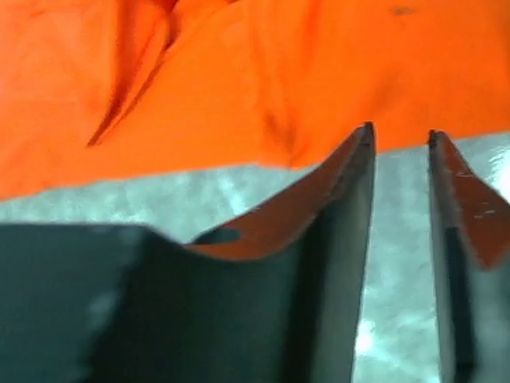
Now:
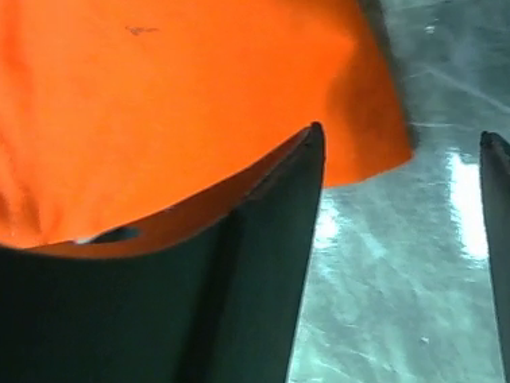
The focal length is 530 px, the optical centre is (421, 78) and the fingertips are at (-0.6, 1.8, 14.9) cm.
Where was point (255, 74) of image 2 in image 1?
[482, 47]
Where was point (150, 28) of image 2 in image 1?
[408, 11]
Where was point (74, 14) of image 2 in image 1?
[358, 0]
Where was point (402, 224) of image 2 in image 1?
out of view
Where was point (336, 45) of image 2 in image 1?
out of view
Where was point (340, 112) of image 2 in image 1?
out of view
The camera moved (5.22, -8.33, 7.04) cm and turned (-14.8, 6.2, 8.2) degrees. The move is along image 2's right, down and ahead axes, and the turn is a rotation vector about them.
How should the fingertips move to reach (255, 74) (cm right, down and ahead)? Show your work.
Same point in image 1: (482, 47)
Lens distortion: small
With the camera's turn undone = (482, 47) rotated by (14.8, -6.2, -8.2) degrees = (411, -100)
Disparity in y = -100 - 74 = -174 px
Pixels from centre = -100 - 78 = -178 px
Depth = (focal length * move down - pixels from centre * move ahead) / disparity = (530 * (-8.33) - (-178) * 7.04) / (-174) = (-4414.9 - (-1253.12)) / (-174) = -3161.78 / (-174) = 18.2 cm
Right of the camera = (x - centre x) * depth / focal length = (255 - 421) * 18.2 / 530 = -5.7 cm
Down from the camera = (y - centre y) * depth / focal length = (74 - 78) * 18.2 / 530 = -0.1 cm
From the fingertips = (right, down, depth) - fingertips = (-5.7, -0.1, 18.2) - (-0.6, 1.8, 14.9) = (-5.1, -1.9, 3.3) cm
Would the fingertips close on that exact spot? no
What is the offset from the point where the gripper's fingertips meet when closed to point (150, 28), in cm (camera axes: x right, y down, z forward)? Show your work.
Same point in image 1: (408, 11)
Lens distortion: small
With the camera's turn undone = (408, 11) rotated by (14.8, -6.2, -8.2) degrees = (327, -130)
Disparity in x = 327 - 150 = 177 px
Pixels from centre = 327 - 421 = -94 px
Depth = (focal length * move right - pixels from centre * move ahead) / disparity = (530 * 5.22 - (-94) * 7.04) / 177 = (2766.6 - (-661.76)) / 177 = 3428.36 / 177 = 19.4 cm
Right of the camera = (x - centre x) * depth / focal length = (150 - 421) * 19.4 / 530 = -9.9 cm
Down from the camera = (y - centre y) * depth / focal length = (28 - 78) * 19.4 / 530 = -1.8 cm
From the fingertips = (right, down, depth) - fingertips = (-9.9, -1.8, 19.4) - (-0.6, 1.8, 14.9) = (-9.3, -3.6, 4.5) cm
Would the fingertips close on that exact spot? no
